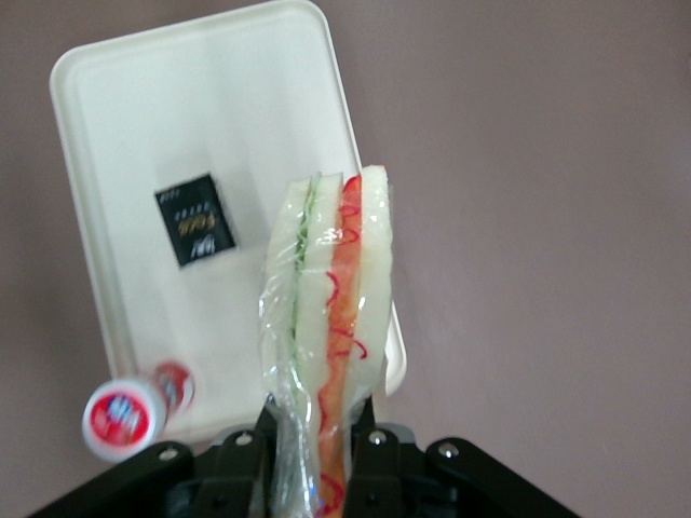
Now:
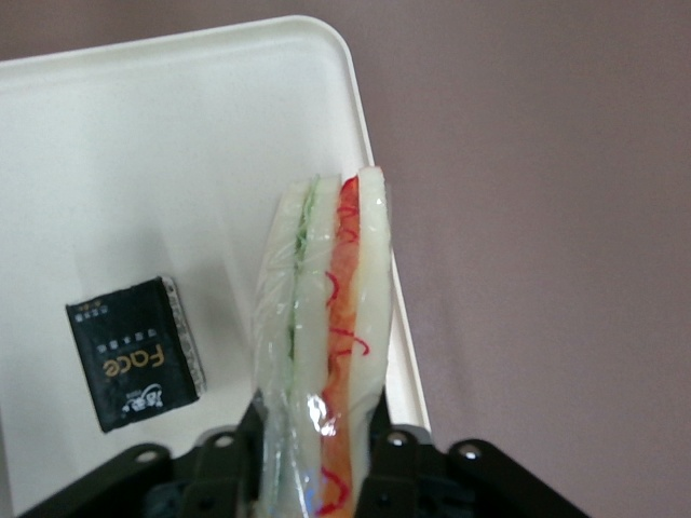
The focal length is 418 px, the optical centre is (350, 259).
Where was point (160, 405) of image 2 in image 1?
[213, 248]
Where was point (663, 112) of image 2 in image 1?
[550, 51]
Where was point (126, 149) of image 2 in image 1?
[182, 95]
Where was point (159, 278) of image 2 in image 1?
[208, 175]
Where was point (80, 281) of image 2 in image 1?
[158, 181]
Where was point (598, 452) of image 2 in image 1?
[501, 286]
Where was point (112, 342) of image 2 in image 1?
[183, 212]
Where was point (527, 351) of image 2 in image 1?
[451, 220]
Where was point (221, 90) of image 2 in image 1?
[241, 52]
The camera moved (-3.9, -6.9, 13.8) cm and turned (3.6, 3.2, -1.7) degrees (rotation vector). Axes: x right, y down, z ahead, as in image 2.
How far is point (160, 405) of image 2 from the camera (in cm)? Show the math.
Match in image 1: (213, 248)
Lens distortion: small
With the camera's turn undone = (213, 248) rotated by (-3.6, -3.2, 1.7) degrees = (187, 270)
Disparity in y = 270 - 405 = -135 px
Pixels from centre = 270 - 259 = 11 px
Depth = (focal length * move down - pixels from centre * move ahead) / disparity = (418 * (-6.9) - 11 * 13.8) / (-135) = (-2884.2 - 151.8) / (-135) = -3036 / (-135) = 22.5 cm
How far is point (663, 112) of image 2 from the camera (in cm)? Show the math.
Match in image 1: (550, 51)
Lens distortion: small
With the camera's turn undone = (550, 51) rotated by (-3.6, -3.2, 1.7) degrees = (522, 93)
Disparity in x = 522 - 663 = -141 px
Pixels from centre = 522 - 350 = 172 px
Depth = (focal length * move right - pixels from centre * move ahead) / disparity = (418 * (-3.9) - 172 * 13.8) / (-141) = (-1630.2 - 2373.6) / (-141) = -4003.8 / (-141) = 28.4 cm
